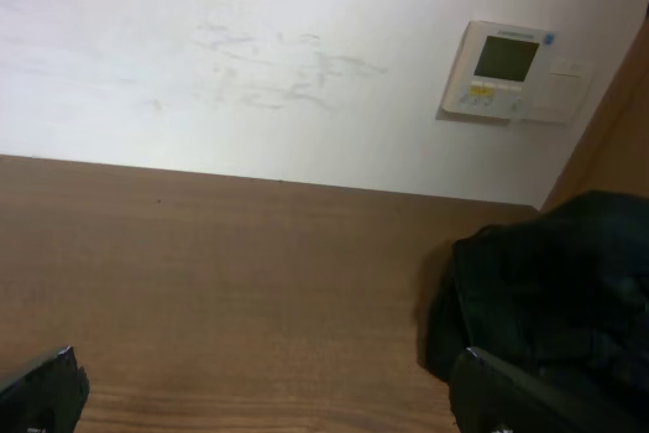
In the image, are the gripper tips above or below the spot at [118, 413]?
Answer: In the image, the gripper tips are above the spot at [118, 413].
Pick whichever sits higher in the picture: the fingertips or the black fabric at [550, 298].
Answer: The black fabric at [550, 298] is higher in the picture.
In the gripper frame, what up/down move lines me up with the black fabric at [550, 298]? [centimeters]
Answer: Shift 11.3 cm down.
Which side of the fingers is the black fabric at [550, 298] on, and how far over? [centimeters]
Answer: Probably 22.2 cm to the right.
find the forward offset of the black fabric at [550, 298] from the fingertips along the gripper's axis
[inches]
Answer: Something like 7.4 in.
